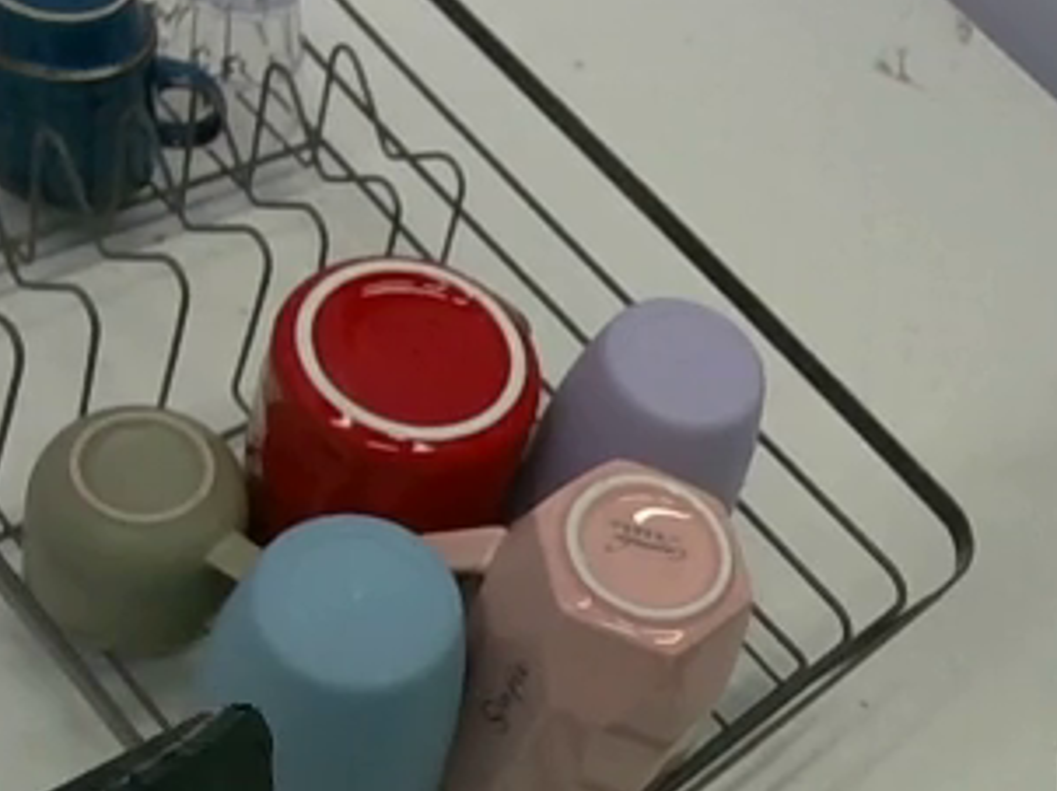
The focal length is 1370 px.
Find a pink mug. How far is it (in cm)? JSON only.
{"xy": [614, 596], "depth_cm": 35.8}
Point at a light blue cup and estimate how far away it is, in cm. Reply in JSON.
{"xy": [341, 631], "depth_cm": 33.0}
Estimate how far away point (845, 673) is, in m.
0.503
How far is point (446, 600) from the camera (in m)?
0.347
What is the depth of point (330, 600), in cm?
33.3
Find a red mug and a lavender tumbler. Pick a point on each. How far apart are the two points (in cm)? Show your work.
Red mug: at (397, 407), depth ≈ 40.0 cm
Lavender tumbler: at (670, 386), depth ≈ 41.1 cm
Gap in the image plane ≈ 8.0 cm
Depth gap = 41.1 - 40.0 = 1.1 cm
Distance = √(gap in the image plane² + depth gap²) = √(8.0² + 1.1²) = 8.1 cm
